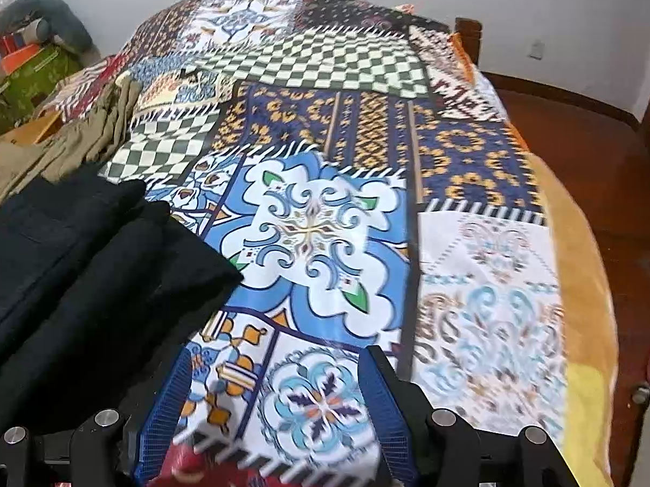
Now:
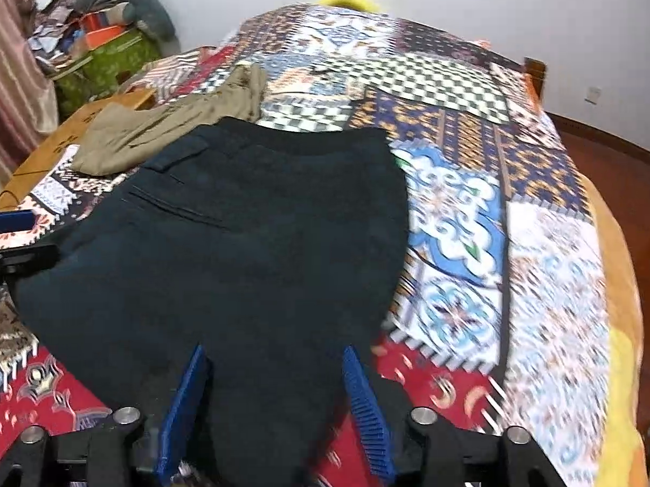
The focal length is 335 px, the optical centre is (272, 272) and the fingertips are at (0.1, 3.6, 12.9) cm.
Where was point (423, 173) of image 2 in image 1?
[296, 189]
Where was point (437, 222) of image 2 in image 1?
[308, 262]
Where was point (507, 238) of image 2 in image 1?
[416, 268]
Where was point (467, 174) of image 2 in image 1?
[360, 179]
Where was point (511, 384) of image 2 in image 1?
out of view
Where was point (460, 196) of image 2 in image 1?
[342, 219]
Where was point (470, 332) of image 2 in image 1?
[342, 430]
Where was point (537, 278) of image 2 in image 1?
[455, 329]
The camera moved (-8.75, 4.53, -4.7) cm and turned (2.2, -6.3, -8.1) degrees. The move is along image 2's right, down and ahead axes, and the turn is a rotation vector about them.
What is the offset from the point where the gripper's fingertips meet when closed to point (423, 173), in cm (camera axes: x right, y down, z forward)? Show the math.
Same point in image 1: (296, 189)
Lens distortion: too large to triangulate
Depth ≈ 26.4 cm
Right of the camera ≈ 13.4 cm
Down from the camera ≈ -8.8 cm
Offset = (right, down, depth) − fingertips = (13.4, -8.8, 26.4) − (0.1, 3.6, 12.9) = (13.3, -12.4, 13.5) cm
Between the fingers? no
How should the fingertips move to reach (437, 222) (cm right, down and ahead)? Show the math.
Same point in image 1: (308, 262)
Lens distortion: too large to triangulate
Depth ≈ 23.4 cm
Right of the camera ≈ 12.7 cm
Down from the camera ≈ -3.8 cm
Offset = (right, down, depth) − fingertips = (12.7, -3.8, 23.4) − (0.1, 3.6, 12.9) = (12.6, -7.4, 10.5) cm
Between the fingers? no
